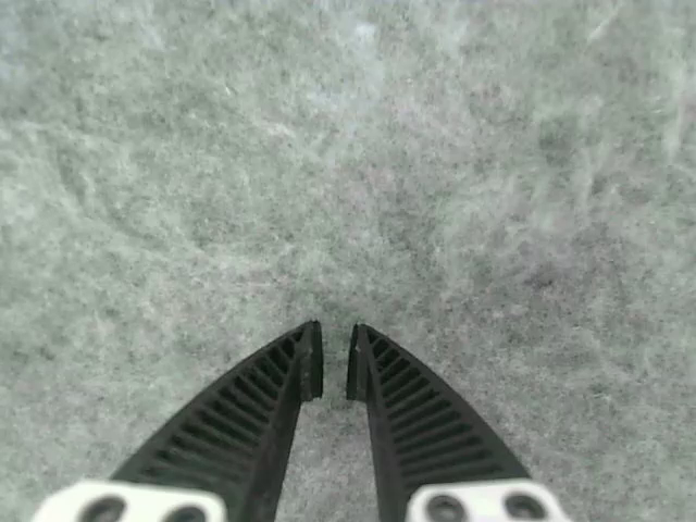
[request] How far off is point <275, 171> from whoever took this picture?
[reply] about 5 in
[request] How far is it from point <613, 312> over to point <275, 171>?
[reply] about 4 in
[request] what depth is point <613, 312> at
[reply] about 5 in
[request] Point <37, 435> is how far from the camera?
[reply] about 5 in
[request] If I'm looking through this camera, how far away is point <634, 150>?
[reply] about 5 in
[request] Out of point <459, 476> and point <302, 111>, which is closer in?
[reply] point <459, 476>
[request] Point <58, 116> is how far from the camera?
[reply] about 5 in
[request] Between point <634, 150> and point <58, 116>, what's the distance?
[reply] about 6 in
